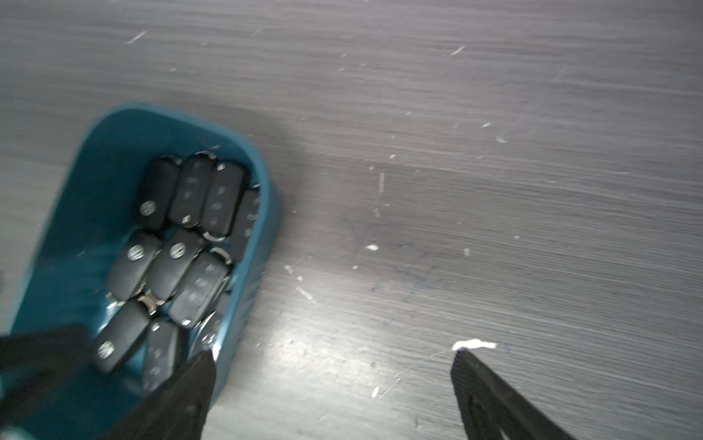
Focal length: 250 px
Measured from the camera, pixel (456, 402) is 20.1 centimetres away.
Measured from the camera, pixel (66, 304) is 20.5 centimetres away.
Measured from the camera, pixel (616, 186) is 20.1 centimetres away.
Measured from the camera, pixel (330, 131) is 23.6 centimetres away.
Measured from the camera, pixel (100, 373) is 20.7 centimetres away.
Measured from the camera, pixel (286, 93) is 24.6 centimetres away.
The range from the camera to pixel (214, 69) is 25.9 centimetres.
